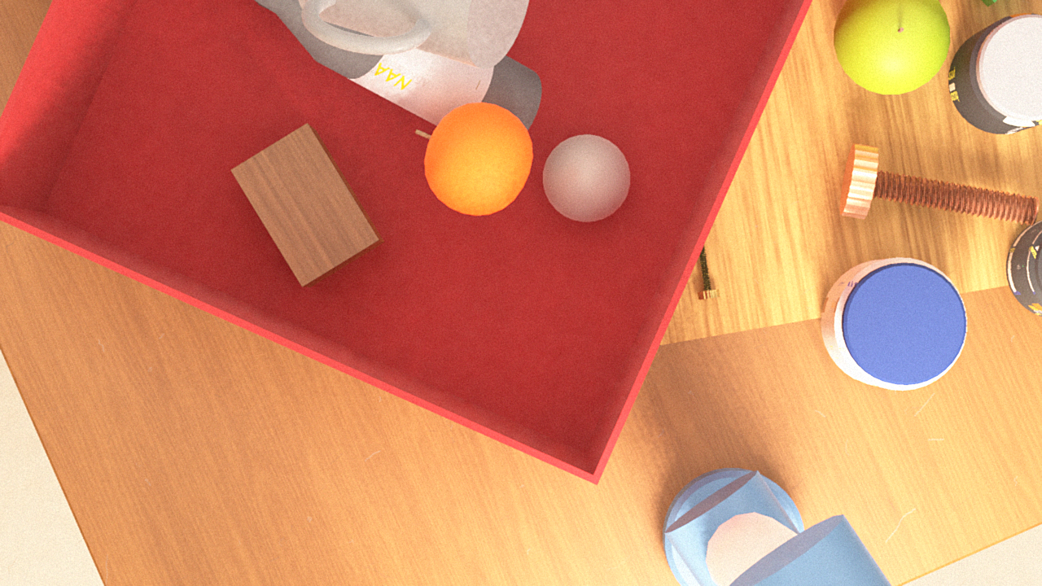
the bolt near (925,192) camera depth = 5.5 feet
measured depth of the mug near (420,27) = 4.7 feet
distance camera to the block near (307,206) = 5.3 feet
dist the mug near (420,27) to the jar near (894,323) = 1.2 feet
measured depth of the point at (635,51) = 5.5 feet
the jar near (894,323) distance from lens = 5.2 feet
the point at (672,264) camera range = 5.4 feet
